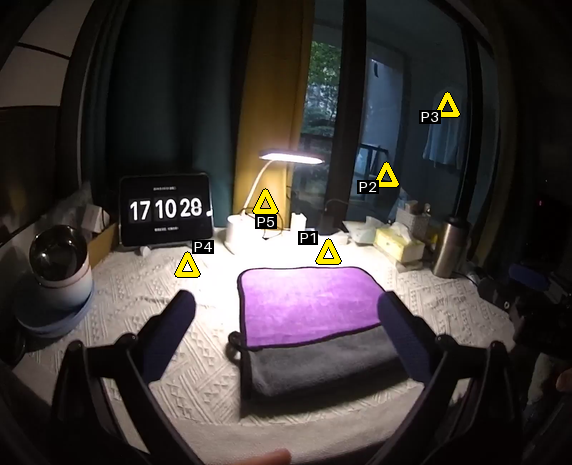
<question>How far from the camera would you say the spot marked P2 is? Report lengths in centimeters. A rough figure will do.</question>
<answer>236 centimeters</answer>
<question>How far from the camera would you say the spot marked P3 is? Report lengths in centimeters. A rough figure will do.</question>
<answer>133 centimeters</answer>
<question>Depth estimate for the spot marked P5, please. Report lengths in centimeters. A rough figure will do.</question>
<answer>60 centimeters</answer>
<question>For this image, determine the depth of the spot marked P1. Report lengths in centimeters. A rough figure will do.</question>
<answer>60 centimeters</answer>
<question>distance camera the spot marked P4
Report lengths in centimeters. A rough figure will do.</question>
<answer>45 centimeters</answer>
